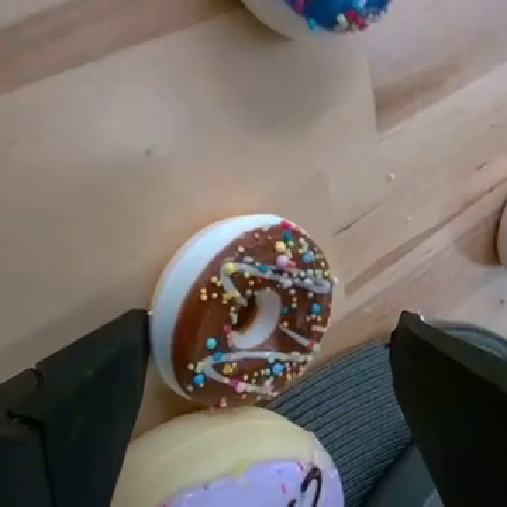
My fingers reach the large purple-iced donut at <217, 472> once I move 1.4 centimeters to the left, 2.2 centimeters down and 2.0 centimeters back.
